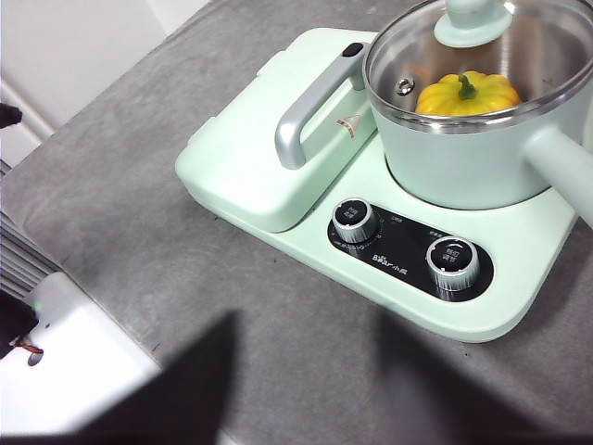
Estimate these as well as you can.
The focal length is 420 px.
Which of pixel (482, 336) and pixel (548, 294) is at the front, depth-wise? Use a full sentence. The nearer to the camera, of pixel (482, 336) and pixel (548, 294), is pixel (482, 336).
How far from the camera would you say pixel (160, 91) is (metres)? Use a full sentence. The distance between the camera and pixel (160, 91) comes out to 0.73 m.
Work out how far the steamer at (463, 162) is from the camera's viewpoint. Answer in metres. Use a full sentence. The distance between the camera and the steamer at (463, 162) comes out to 0.28 m.
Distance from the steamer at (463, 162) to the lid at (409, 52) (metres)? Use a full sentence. The direct distance between the lid at (409, 52) and the steamer at (463, 162) works out to 0.11 m.
